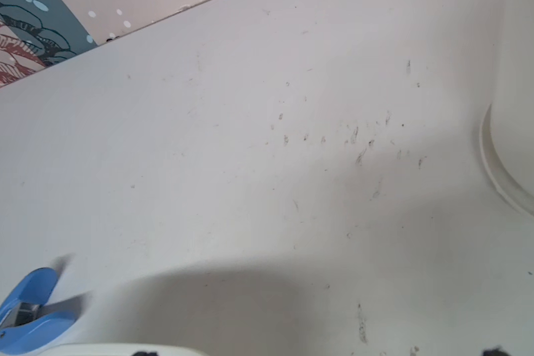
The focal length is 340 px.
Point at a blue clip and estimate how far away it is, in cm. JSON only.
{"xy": [20, 330], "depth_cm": 24.6}
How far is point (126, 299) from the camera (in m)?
0.259
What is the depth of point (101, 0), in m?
0.439
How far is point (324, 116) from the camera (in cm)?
28.5
